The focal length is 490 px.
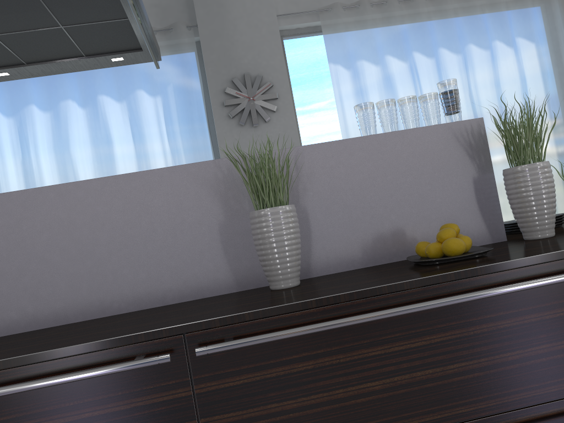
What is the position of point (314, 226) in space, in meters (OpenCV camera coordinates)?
(0.11, 0.05, 1.65)

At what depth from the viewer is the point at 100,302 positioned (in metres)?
1.57

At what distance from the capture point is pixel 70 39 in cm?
220

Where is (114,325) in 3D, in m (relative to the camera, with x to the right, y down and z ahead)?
(-0.45, 0.31, 1.31)

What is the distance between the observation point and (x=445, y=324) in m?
1.20

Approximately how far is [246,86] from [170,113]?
2.48ft

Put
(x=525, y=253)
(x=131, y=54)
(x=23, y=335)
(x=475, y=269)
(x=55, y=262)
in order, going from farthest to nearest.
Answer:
(x=131, y=54), (x=55, y=262), (x=23, y=335), (x=525, y=253), (x=475, y=269)

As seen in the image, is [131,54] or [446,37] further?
[446,37]

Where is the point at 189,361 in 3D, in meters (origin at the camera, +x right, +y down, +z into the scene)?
(-0.22, 0.35, 1.14)

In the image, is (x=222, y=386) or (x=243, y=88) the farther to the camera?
(x=243, y=88)

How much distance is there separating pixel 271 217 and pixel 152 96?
11.4ft

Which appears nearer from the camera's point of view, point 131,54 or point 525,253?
point 525,253

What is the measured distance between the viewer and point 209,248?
161 cm

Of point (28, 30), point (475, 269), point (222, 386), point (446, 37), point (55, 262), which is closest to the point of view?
point (222, 386)

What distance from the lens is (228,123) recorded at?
4.53m

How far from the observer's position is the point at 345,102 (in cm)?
477

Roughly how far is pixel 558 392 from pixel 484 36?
4.50 meters

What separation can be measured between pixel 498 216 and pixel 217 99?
10.8 feet

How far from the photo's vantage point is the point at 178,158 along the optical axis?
4557 mm

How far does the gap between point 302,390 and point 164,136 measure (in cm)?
372

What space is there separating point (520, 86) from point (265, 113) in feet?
8.54

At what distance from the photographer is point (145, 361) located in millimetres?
1070

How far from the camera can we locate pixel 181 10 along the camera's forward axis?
4.70m
